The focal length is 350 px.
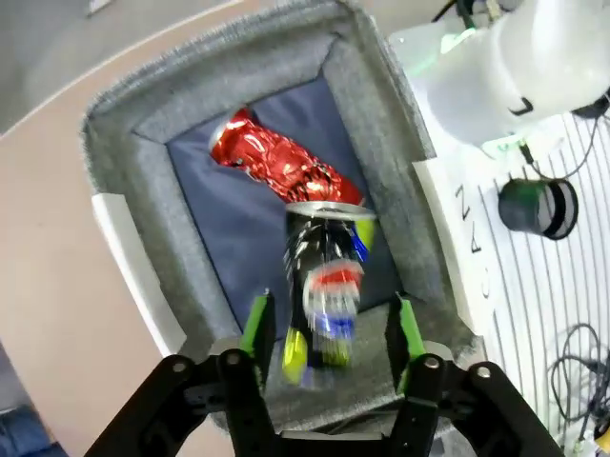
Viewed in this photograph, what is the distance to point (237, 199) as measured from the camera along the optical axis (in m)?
0.307

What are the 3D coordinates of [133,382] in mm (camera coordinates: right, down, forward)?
(-196, 171, 337)

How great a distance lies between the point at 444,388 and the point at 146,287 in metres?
0.209

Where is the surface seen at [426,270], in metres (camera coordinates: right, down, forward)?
(0.108, 0.033, 0.293)

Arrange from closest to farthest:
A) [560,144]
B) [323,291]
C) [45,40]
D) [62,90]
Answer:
[323,291]
[62,90]
[560,144]
[45,40]

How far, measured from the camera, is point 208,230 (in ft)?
1.019

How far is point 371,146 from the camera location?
0.286 metres

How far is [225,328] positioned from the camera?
316mm

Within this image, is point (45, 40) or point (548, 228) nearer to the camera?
point (548, 228)

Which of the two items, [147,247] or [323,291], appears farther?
[147,247]

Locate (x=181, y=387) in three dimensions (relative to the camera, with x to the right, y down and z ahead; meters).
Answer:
(-0.037, 0.047, 0.093)

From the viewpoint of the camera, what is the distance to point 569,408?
0.493 m

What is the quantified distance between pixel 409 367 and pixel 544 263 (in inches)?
19.90

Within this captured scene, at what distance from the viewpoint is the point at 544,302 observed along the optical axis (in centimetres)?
47.1

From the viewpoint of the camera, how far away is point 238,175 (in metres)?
0.303

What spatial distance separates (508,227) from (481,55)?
272 mm

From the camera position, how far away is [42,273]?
1.060ft

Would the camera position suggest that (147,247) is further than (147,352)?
No

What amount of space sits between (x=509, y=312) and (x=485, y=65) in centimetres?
38.0

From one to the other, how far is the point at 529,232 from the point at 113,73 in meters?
0.559

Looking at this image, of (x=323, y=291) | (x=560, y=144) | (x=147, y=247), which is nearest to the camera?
(x=323, y=291)

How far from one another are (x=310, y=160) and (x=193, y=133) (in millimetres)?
115

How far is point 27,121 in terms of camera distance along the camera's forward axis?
0.301m
